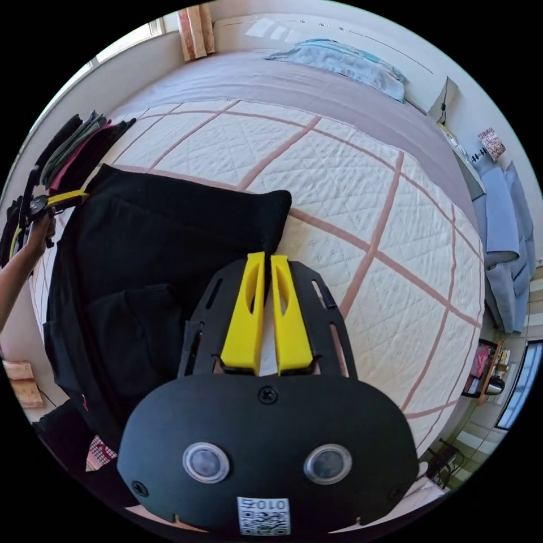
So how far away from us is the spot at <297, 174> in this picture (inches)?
6.9
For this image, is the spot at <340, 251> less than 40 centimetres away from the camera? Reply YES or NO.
YES.
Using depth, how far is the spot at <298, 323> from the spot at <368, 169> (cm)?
25.3
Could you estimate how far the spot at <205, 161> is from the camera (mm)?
178
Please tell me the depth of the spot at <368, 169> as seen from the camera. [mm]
180
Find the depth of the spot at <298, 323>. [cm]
7.5
